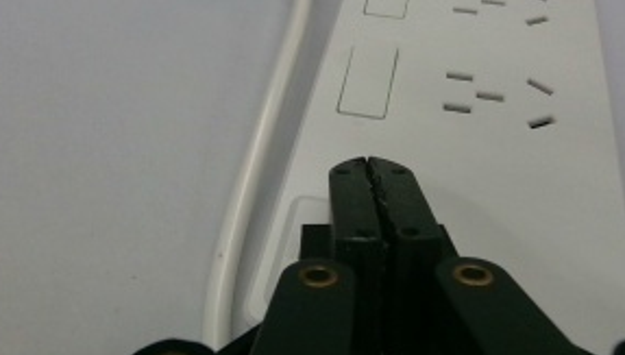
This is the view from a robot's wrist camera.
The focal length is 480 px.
Is the strip at [519, 51] at less than 0.06 m from the camera? Yes or no?

No.

How far off is point [181, 51] from whoever took this picture, in m? Use a full sentence.

Point [181, 51] is at a depth of 0.187 m.

Is point [57, 62] more in the foreground than point [57, 319]? Yes or no?

No.

I'd like the distance from the camera to point [567, 207]. [m] Use a full sentence.

From the viewpoint of this photo, point [567, 207] is 0.114 m away.

How far does the camera sit from point [591, 214], in m? Use a full sentence.

The camera is separated from point [591, 214] by 0.113 m.

Point [33, 70]: less than 0.1 m from camera? Yes or no?

No.

